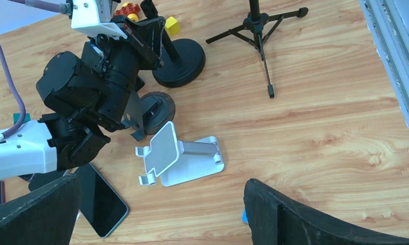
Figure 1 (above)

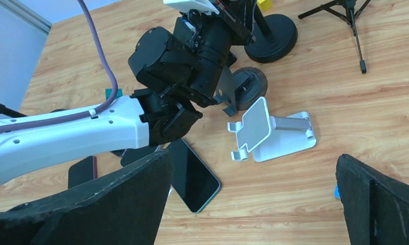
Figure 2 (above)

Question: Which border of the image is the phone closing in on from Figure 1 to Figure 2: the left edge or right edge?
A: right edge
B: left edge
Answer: A

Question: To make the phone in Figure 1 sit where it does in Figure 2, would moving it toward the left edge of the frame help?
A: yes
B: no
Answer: B

